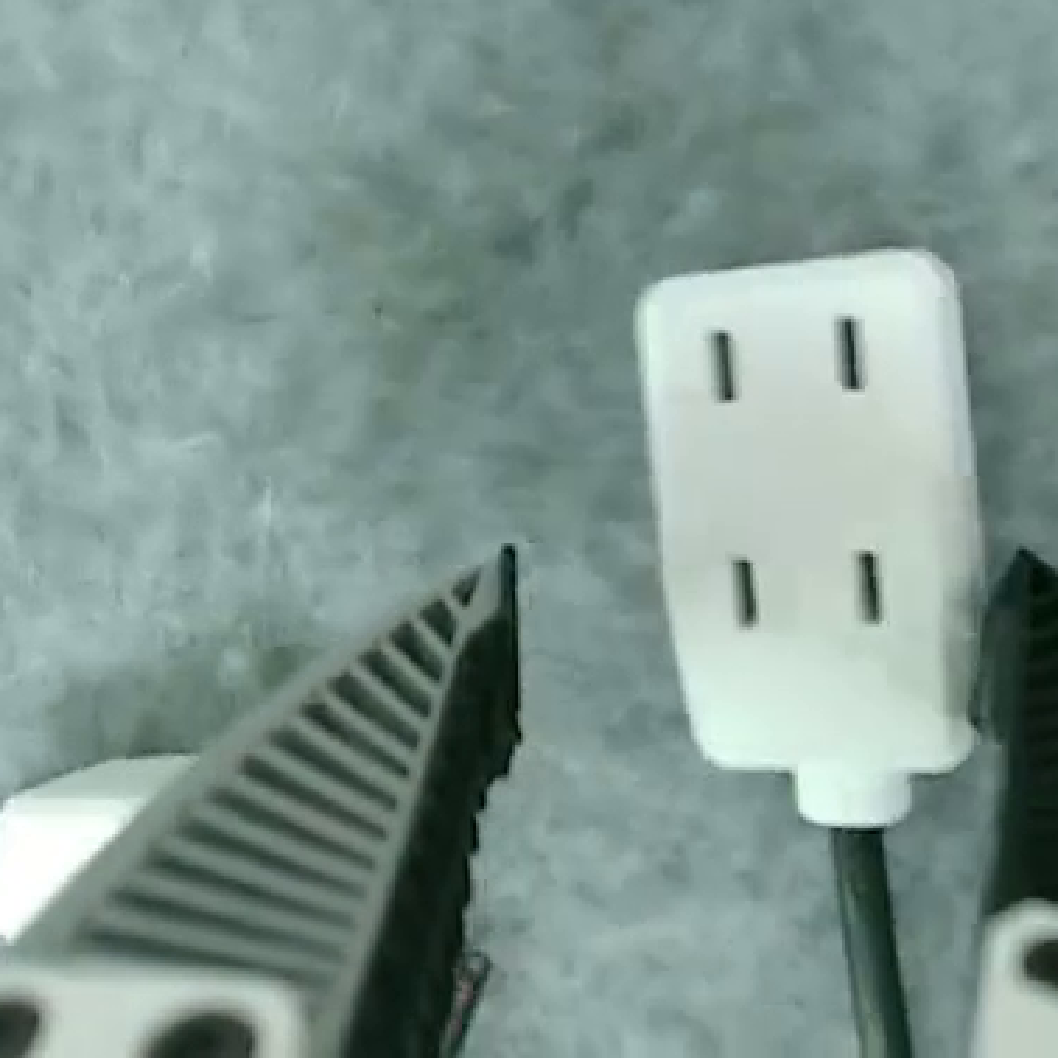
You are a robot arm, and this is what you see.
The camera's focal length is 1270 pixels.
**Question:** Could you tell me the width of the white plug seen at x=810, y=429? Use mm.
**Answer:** about 32mm

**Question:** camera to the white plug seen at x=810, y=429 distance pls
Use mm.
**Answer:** about 127mm

